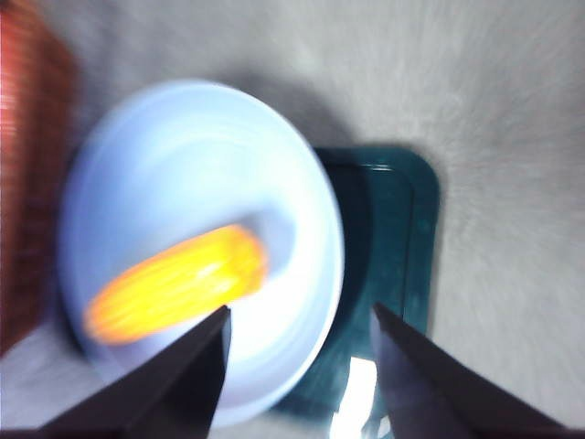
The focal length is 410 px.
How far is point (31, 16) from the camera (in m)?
0.271
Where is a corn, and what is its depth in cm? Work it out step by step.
Location: (179, 282)
Edges: (159, 252), (188, 319)
Size in pixels = √((188 − 159)² + (319 − 252)²) = 73 px
Actual size ≈ 4.2 cm
Distance = focal length × actual size / size in pixels = 410 × 4.2 / 73 = 23.6 cm
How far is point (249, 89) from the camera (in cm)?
27.3
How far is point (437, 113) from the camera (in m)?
0.224
